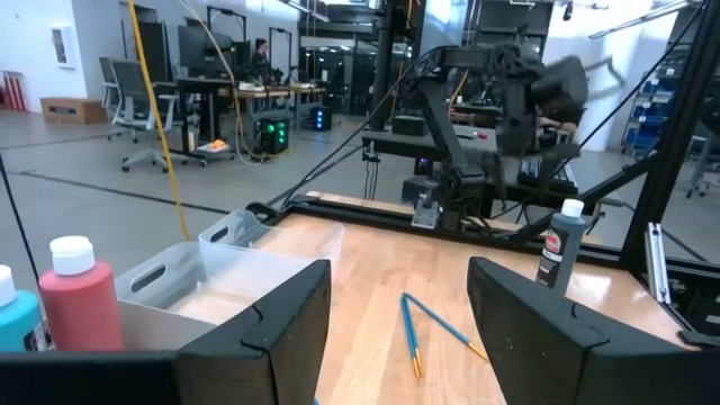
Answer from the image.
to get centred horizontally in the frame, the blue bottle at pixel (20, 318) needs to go right.
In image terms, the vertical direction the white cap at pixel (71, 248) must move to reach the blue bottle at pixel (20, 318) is down.
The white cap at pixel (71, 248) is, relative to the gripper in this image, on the left.
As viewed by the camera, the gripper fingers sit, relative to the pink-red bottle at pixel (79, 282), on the right.
